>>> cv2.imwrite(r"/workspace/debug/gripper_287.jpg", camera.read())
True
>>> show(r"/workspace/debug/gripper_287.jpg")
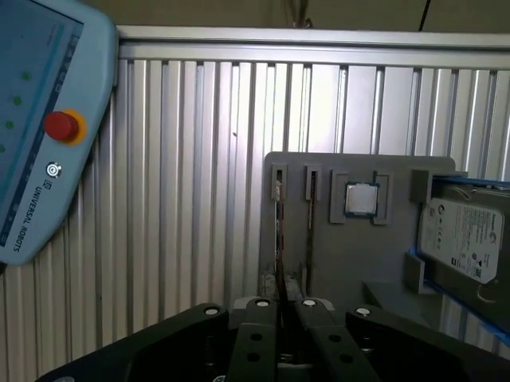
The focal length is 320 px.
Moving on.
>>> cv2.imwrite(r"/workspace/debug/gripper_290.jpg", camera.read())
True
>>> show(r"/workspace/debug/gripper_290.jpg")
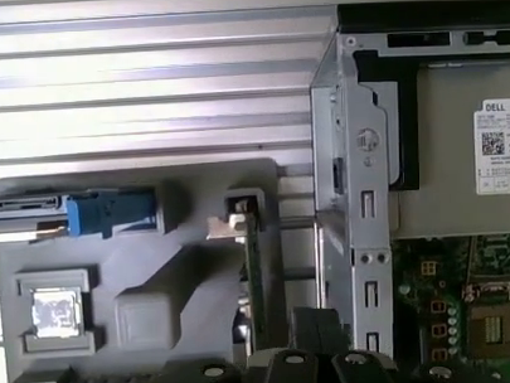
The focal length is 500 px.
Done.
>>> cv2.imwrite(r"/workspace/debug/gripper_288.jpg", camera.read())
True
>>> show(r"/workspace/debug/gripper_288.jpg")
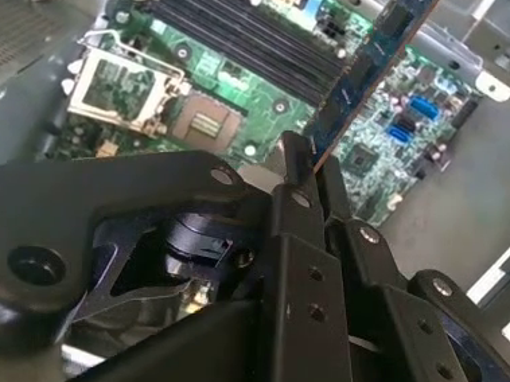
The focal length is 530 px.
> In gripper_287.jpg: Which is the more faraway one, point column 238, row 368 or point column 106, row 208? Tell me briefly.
The farther one is point column 106, row 208.
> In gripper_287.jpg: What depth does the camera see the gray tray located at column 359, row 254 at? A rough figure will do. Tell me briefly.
35 centimetres or so.
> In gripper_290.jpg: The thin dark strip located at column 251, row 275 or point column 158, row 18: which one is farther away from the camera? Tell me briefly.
Point column 158, row 18 is the more distant one.
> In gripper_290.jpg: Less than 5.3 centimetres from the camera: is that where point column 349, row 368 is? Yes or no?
no
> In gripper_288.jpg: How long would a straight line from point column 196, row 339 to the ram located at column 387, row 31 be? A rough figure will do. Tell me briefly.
Roughly 10 centimetres in a straight line.
